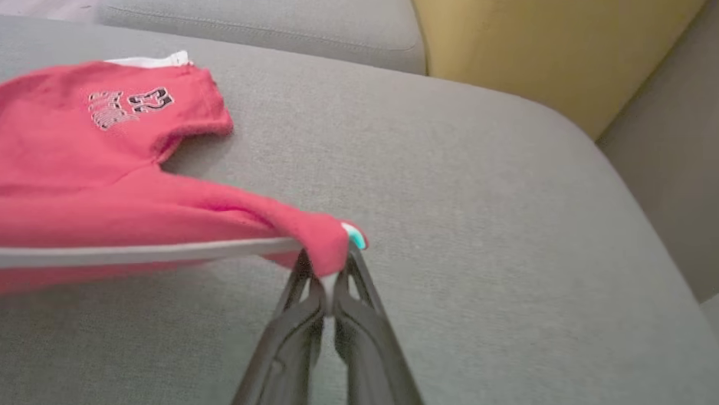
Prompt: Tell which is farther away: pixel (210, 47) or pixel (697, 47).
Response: Pixel (697, 47)

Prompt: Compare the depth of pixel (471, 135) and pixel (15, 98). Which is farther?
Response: Pixel (471, 135)

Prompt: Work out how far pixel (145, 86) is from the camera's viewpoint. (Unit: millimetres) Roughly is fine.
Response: 311 millimetres

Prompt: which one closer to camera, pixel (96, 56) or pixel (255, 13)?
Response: Pixel (96, 56)

